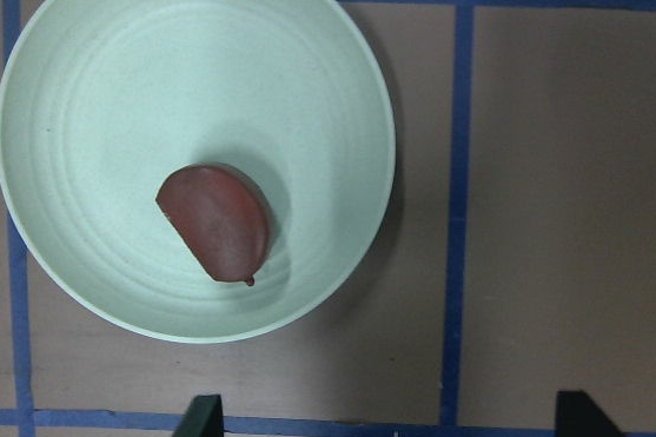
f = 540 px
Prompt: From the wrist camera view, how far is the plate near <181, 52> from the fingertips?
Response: I estimate 211 millimeters.

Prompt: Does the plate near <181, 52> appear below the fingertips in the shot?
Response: No.

